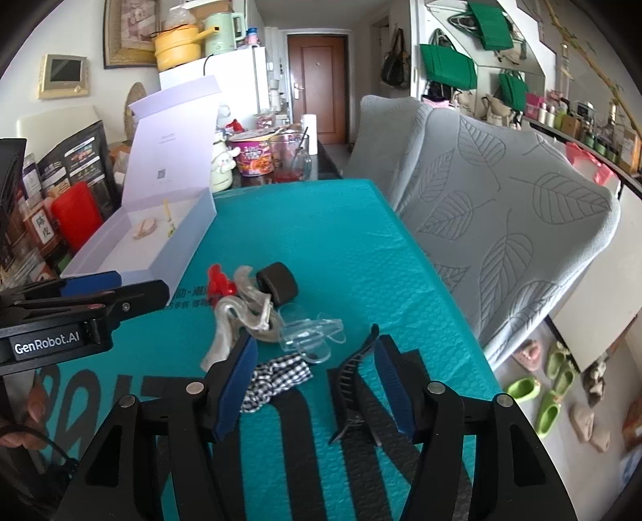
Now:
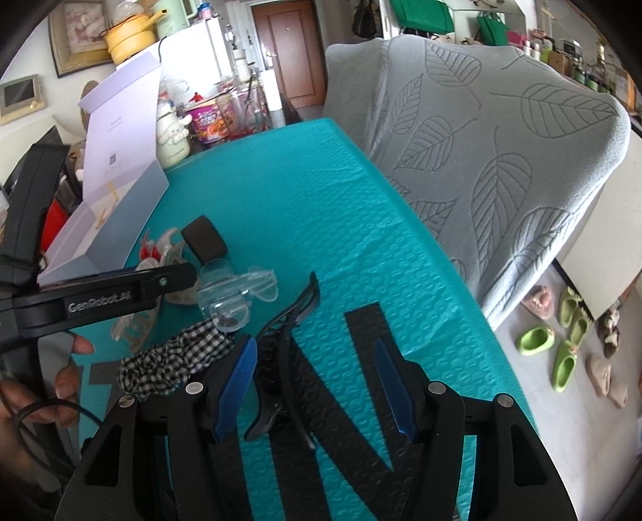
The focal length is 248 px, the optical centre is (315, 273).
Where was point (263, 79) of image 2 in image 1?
[305, 123]
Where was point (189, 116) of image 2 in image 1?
[238, 149]
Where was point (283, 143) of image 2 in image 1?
[330, 198]
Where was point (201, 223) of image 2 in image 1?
[279, 268]
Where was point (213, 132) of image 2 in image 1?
[255, 168]
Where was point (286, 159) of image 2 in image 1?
[335, 216]
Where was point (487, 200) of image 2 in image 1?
[494, 271]
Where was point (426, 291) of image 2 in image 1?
[450, 344]
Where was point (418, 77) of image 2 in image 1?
[450, 152]
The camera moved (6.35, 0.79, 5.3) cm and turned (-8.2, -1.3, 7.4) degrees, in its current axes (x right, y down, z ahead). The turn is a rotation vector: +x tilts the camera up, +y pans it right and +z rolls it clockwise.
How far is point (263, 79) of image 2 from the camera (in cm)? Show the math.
In image 1: (305, 123)
Lens distortion: too large to triangulate
Estimated depth ≈ 51.3 cm
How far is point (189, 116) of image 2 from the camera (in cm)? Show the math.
In image 1: (238, 149)
Lens distortion: too large to triangulate
Estimated depth ≈ 39.1 cm
